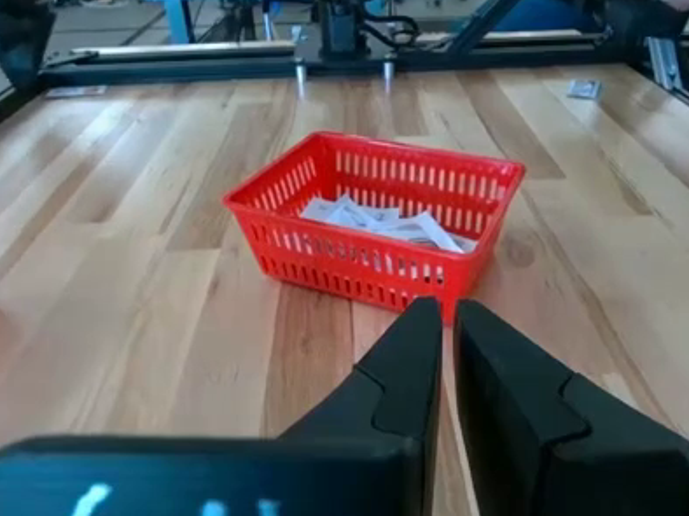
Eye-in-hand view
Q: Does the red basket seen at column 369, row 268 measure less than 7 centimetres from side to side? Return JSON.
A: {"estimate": false}
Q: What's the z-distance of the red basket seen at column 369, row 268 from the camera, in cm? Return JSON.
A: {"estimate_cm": 30.4}
